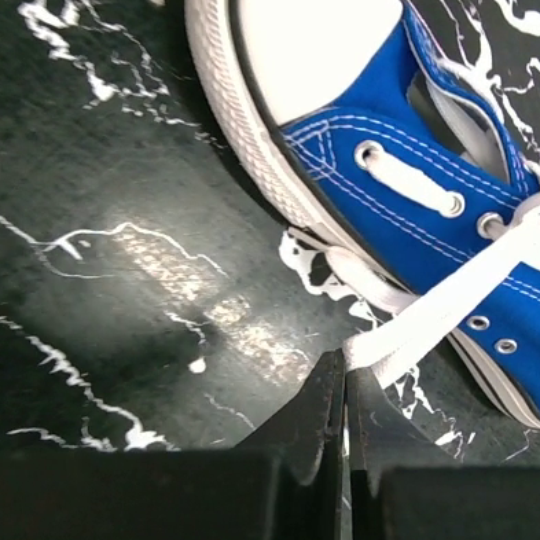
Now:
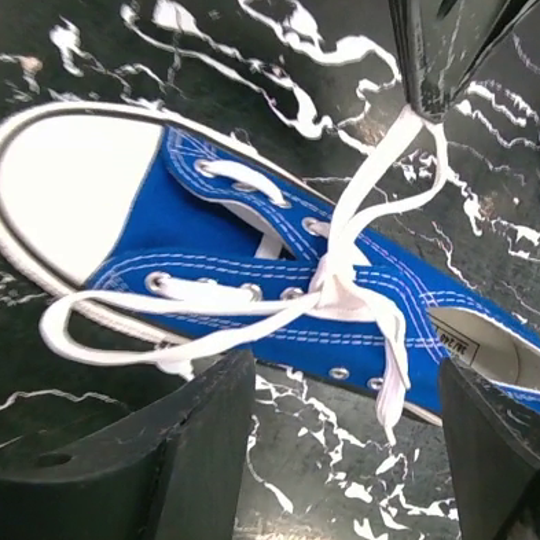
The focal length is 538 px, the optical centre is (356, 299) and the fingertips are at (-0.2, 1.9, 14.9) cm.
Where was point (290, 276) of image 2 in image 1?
[500, 200]
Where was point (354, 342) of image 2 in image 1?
[522, 292]
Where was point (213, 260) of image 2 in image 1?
[434, 153]
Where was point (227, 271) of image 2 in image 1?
[443, 170]
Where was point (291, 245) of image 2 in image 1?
[512, 170]
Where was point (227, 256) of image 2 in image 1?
[448, 154]
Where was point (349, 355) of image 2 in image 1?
[511, 305]
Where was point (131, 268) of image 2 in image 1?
[349, 126]
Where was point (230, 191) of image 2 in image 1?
[467, 92]
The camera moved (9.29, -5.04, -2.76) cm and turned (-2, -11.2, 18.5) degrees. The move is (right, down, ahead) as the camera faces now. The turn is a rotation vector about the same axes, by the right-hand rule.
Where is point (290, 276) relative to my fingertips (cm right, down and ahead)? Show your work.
Match in image 1: (500, 200)
Lens distortion: small
With the camera's turn undone = (500, 200) rotated by (2, 11.2, -18.5) degrees = (574, 112)
Parallax in x = 574 − 290 = 284 px
Pixels from centre = 574 − 356 = 218 px
Depth = (focal length × move right − pixels from centre × move ahead) ÷ parallax = (538 × 9.29 − 218 × (-2.76)) ÷ 284 = (4998.02 − (-601.68)) ÷ 284 = 5599.7 ÷ 284 = 19.7 cm
Right of the camera = (x − centre x) × depth ÷ focal length = (290 − 356) × 19.7 ÷ 538 = -2.4 cm
Down from the camera = (y − centre y) × depth ÷ focal length = (276 − 299) × 19.7 ÷ 538 = -0.8 cm
From the fingertips = (right, down, depth) − fingertips = (-2.4, -0.8, 19.7) − (-0.2, 1.9, 14.9) = (-2.2, -2.7, 4.8) cm
Between the fingers? no
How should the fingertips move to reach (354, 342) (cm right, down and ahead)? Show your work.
Match in image 1: (522, 292)
Lens distortion: small
With the camera's turn undone = (522, 292) rotated by (2, 11.2, -18.5) degrees = (630, 197)
Parallax in x = 630 − 354 = 276 px
Pixels from centre = 630 − 356 = 274 px
Depth = (focal length × move right − pixels from centre × move ahead) ÷ parallax = (538 × 9.29 − 274 × (-2.76)) ÷ 276 = (4998.02 − (-756.24)) ÷ 276 = 5754.26 ÷ 276 = 20.8 cm
Right of the camera = (x − centre x) × depth ÷ focal length = (354 − 356) × 20.8 ÷ 538 = -0.1 cm
Down from the camera = (y − centre y) × depth ÷ focal length = (342 − 299) × 20.8 ÷ 538 = 1.7 cm
From the fingertips = (right, down, depth) − fingertips = (-0.1, 1.7, 20.8) − (-0.2, 1.9, 14.9) = (0.1, -0.2, 5.9) cm
Between the fingers? no
